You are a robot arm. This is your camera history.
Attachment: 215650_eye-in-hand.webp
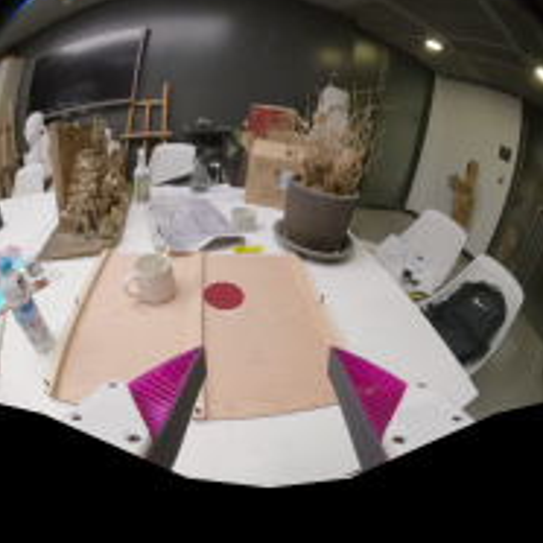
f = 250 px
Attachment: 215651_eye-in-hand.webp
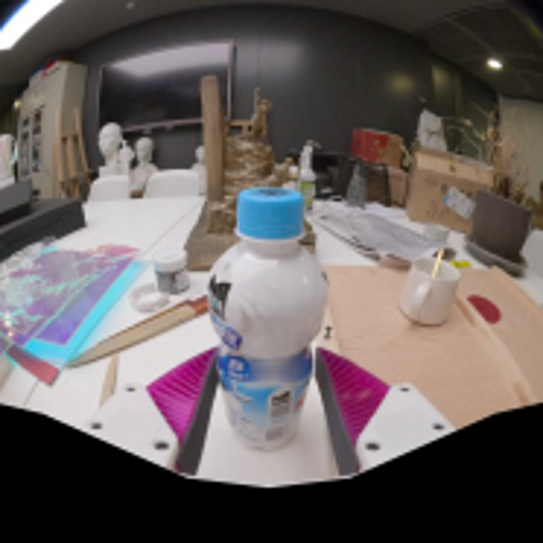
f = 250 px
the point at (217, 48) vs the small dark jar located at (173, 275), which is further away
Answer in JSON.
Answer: {"estimate": "point at (217, 48)"}
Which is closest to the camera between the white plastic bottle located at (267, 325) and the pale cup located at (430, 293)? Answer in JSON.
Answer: {"estimate": "white plastic bottle"}
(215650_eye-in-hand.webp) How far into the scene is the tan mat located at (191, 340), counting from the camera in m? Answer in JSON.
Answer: {"estimate_m": 0.444}
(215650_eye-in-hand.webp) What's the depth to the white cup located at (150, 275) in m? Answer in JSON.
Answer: {"estimate_m": 0.467}
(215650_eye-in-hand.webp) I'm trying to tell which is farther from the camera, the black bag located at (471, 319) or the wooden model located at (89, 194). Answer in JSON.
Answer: {"estimate": "black bag"}
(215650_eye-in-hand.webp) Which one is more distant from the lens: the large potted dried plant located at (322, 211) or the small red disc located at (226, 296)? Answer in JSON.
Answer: {"estimate": "large potted dried plant"}
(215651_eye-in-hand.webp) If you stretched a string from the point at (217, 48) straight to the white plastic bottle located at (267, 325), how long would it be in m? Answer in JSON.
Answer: {"estimate_m": 2.712}
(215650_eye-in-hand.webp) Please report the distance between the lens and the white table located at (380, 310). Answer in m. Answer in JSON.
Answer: {"estimate_m": 0.611}
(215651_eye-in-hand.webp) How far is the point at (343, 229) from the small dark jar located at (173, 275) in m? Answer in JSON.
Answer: {"estimate_m": 0.475}
